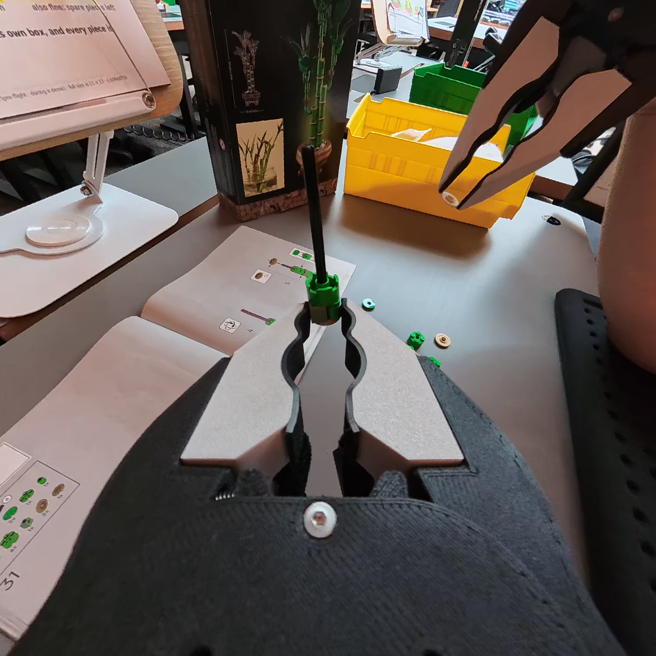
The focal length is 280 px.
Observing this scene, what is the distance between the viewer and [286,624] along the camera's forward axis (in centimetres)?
3.9

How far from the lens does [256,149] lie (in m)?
0.344

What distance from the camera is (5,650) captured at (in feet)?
0.473

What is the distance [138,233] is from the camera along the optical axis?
1.151 ft

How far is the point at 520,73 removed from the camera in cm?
17.7

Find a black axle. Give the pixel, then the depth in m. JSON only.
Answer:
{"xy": [314, 216], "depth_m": 0.108}

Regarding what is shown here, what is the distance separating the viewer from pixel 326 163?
432 millimetres

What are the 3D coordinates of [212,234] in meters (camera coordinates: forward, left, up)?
(0.374, 0.157, 0.127)

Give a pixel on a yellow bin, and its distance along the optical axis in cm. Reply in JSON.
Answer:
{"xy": [408, 166], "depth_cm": 42.9}

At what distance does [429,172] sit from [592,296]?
28.6cm

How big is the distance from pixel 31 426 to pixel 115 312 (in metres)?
0.116

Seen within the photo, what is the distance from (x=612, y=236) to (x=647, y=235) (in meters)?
0.027

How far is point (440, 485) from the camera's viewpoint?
5.9 cm

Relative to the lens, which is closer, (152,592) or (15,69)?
(152,592)

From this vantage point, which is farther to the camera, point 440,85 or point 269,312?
point 440,85

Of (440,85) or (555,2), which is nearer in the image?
(555,2)

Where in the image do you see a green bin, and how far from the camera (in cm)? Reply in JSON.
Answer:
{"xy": [443, 85], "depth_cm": 63.3}

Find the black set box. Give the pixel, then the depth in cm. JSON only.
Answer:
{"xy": [273, 106], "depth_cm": 32.6}

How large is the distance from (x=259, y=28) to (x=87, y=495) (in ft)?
1.400

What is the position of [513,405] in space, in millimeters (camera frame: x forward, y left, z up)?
(273, -184, -77)

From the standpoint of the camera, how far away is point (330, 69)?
1.126ft
